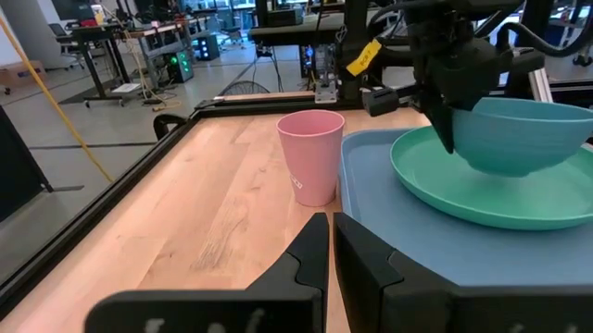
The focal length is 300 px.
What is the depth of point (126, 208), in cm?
42.6
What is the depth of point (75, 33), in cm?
331.6
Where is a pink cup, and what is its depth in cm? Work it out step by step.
Pixel: (316, 176)
Edges: (310, 110), (310, 205)
Span in the image = 205 - 110 = 95 px
Actual span ≈ 12.4 cm
Depth = focal length × actual span / span in the image = 300 × 12.4 / 95 = 39.2 cm
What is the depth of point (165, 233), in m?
0.374
